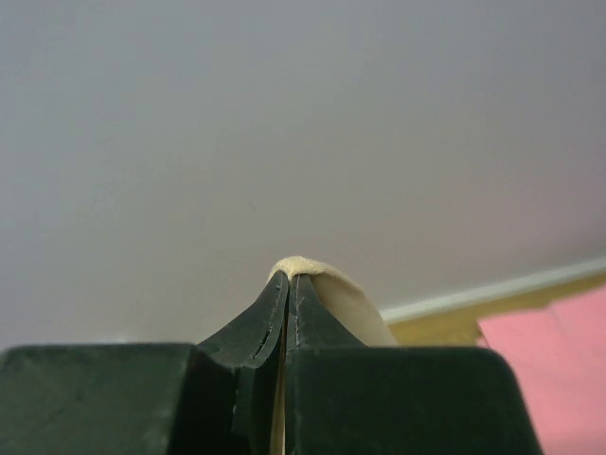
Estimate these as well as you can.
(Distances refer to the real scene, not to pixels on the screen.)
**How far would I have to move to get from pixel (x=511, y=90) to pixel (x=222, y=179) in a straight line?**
32.8 centimeters

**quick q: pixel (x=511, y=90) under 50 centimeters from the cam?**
yes

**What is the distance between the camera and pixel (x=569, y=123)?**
40.5 centimeters

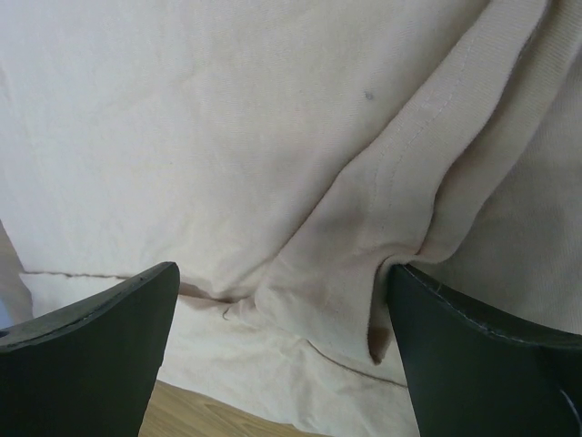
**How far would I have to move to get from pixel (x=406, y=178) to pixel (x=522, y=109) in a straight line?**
4.1 centimeters

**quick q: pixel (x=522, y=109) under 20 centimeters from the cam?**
yes

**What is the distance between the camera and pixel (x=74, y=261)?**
39.4 centimeters

